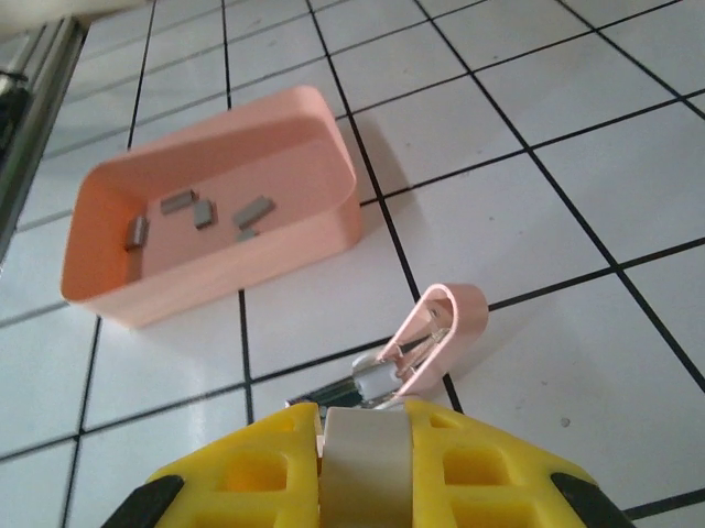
(1) Any idea how far the staples at pixel <198, 209> is from the spot at pixel <153, 437>, in cm?
Solution: 15.7 cm
(2) Between the spot at pixel <61, 326> and the spot at pixel <604, 296>, how far is it, in cm?
Solution: 33.0 cm
(3) Which would the camera see as farther away: the spot at pixel <603, 483> or the staples at pixel <198, 209>?
Solution: the staples at pixel <198, 209>
(4) Say the depth of the spot at pixel <586, 169>. (in cm)
Solution: 25.9 cm
(5) Need to know the nearer one: the spot at pixel <604, 296> or the spot at pixel <346, 431>.
Solution: the spot at pixel <346, 431>
(6) What's the depth to the spot at pixel <153, 437>, in cm?
Solution: 22.8 cm
